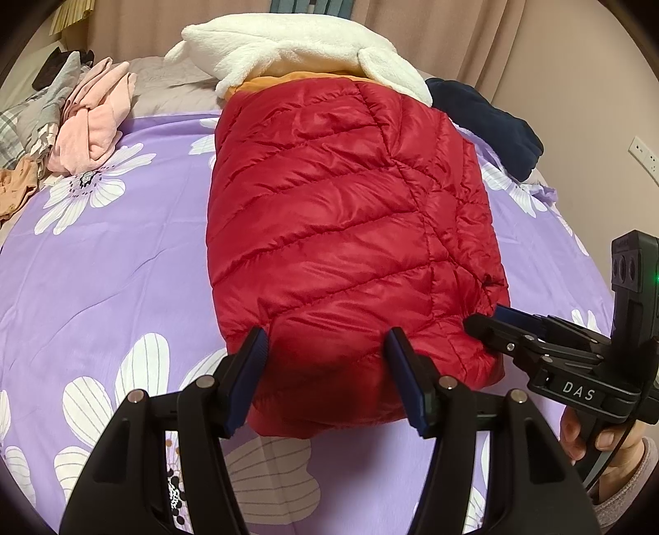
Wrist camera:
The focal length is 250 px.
Query: how far away is the point at 223,286 from the camera in this shot
Give it in metres.
Result: 0.122
Query: how far away is the point at 152,280 from the camera in this shot
Give it in metres.
Result: 0.193
Query: how far away is the point at 281,73 from the camera in this shot
Give it in metres.
Result: 0.346
Query: how far away is the point at 290,245 from the camera in this shot
Give it in metres.
Result: 0.120
